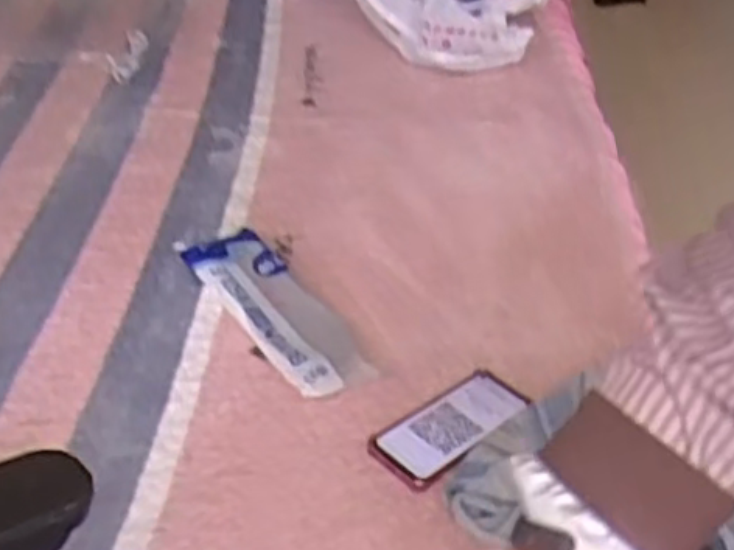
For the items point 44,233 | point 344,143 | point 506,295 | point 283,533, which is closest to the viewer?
point 283,533

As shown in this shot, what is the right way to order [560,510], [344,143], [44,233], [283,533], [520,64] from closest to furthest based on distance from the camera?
[560,510]
[283,533]
[44,233]
[344,143]
[520,64]

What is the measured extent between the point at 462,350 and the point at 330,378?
161 millimetres

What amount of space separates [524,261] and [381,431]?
0.387m

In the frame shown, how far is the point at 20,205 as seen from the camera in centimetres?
130.8

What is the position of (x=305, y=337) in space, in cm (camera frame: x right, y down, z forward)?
(-6.4, 6.8, 104.1)

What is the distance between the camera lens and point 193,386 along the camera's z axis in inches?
40.49

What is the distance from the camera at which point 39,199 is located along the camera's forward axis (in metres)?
1.341

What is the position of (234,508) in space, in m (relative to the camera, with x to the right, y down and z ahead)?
(-0.118, 0.212, 0.879)

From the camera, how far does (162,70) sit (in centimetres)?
171.8

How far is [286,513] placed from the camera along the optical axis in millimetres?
875

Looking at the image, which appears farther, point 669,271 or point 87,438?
point 87,438

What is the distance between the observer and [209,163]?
4.635ft

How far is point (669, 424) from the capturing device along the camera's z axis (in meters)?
0.398

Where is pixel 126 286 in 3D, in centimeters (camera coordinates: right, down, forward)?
(-28.3, 1.5, 118.5)

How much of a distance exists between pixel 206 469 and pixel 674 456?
1.994 feet

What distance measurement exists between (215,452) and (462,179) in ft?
2.081

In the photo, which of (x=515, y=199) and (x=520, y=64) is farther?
(x=520, y=64)

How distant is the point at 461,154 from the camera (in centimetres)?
147.5

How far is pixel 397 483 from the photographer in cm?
90.1

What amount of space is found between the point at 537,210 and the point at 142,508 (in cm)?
71.0

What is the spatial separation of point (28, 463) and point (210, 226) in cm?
69.2
